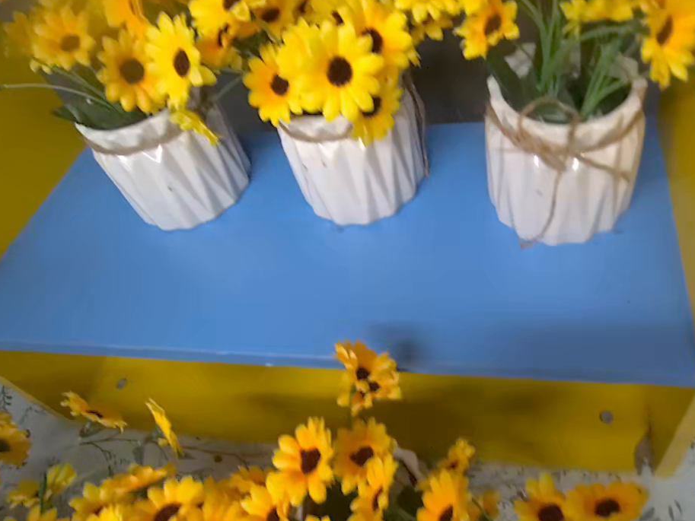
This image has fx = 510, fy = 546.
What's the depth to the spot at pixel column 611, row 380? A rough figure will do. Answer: 253 mm
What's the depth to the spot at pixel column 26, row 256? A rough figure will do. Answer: 444 mm
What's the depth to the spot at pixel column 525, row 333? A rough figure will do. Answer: 277 mm
